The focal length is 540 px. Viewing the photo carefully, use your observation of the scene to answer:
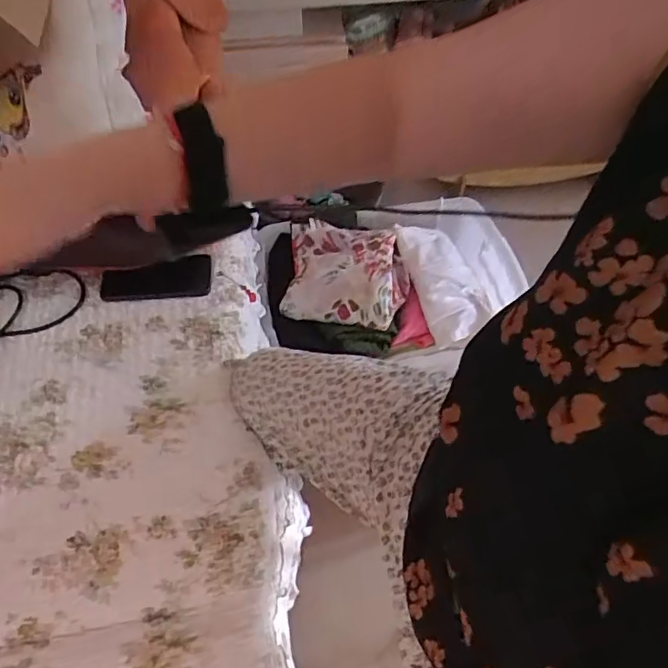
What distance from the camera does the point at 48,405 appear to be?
2.419ft

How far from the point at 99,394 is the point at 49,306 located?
16.7 cm

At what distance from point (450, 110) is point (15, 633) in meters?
0.69

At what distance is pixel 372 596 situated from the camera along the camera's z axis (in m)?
1.00

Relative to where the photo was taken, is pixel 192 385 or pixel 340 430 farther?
pixel 192 385

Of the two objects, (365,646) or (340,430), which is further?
(365,646)

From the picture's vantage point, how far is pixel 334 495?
0.65 metres

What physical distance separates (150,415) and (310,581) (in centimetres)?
47.7

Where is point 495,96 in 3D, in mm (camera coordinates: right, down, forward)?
(101, -148, 337)

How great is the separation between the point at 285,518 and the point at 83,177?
1.793ft

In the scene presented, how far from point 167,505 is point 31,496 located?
0.17 meters

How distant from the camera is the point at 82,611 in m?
0.61

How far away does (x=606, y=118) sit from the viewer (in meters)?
0.33

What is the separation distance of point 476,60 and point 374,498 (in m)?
0.43

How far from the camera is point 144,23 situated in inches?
31.85

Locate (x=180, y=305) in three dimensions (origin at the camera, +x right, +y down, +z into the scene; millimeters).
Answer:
(-237, -45, 836)

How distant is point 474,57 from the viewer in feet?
1.10

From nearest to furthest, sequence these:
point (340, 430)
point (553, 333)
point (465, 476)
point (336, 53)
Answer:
point (553, 333), point (465, 476), point (340, 430), point (336, 53)

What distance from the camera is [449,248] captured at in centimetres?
105.0

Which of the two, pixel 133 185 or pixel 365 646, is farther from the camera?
pixel 365 646

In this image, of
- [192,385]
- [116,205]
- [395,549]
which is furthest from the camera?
[192,385]

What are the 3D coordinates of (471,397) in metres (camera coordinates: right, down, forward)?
(0.099, 0.046, 0.394)

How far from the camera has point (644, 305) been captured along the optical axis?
0.730 feet
